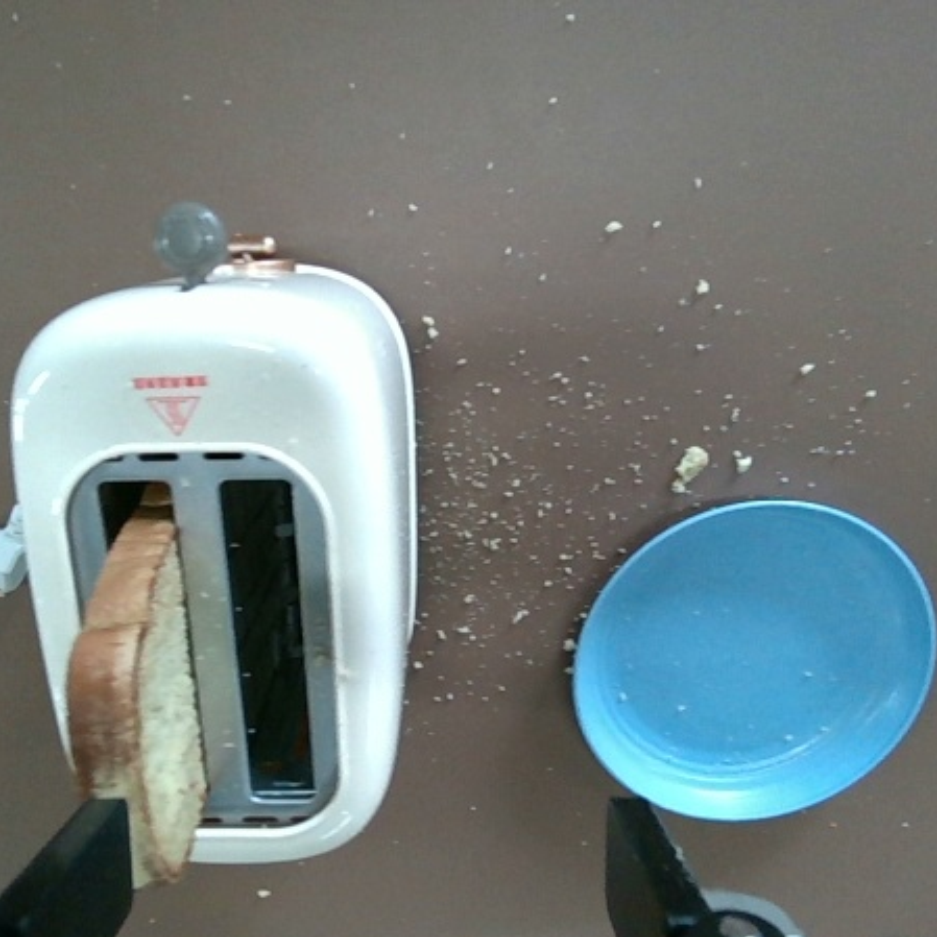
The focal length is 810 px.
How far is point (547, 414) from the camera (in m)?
0.423
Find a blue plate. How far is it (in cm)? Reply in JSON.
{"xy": [756, 656], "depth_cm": 46.1}
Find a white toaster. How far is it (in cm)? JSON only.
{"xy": [343, 397], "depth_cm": 26.1}
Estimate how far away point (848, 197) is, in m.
0.388
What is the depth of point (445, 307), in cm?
40.6
